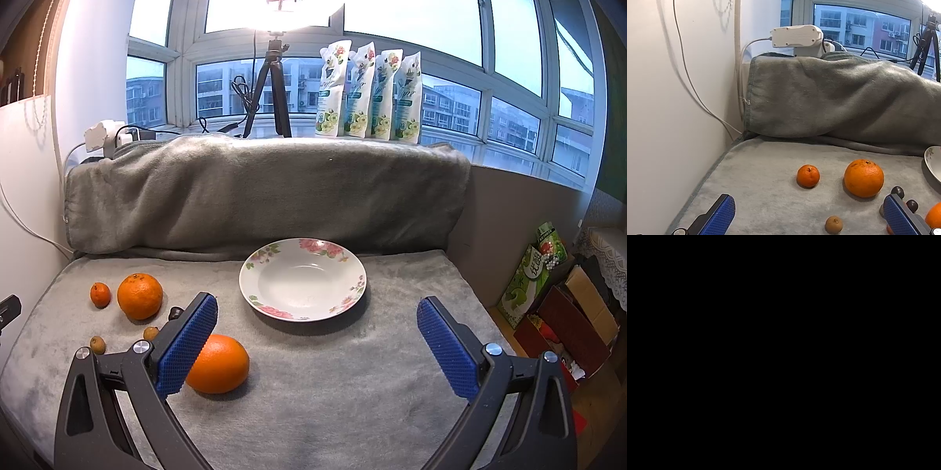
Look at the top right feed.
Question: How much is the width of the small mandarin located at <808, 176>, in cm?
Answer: Around 4.2 centimeters, I'd say.

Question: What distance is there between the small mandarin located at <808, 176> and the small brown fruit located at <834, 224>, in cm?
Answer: It comes to 10.2 centimeters.

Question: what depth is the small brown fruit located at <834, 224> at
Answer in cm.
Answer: Approximately 23.5 centimeters.

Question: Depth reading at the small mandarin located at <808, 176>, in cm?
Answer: 31.0 centimeters, roughly.

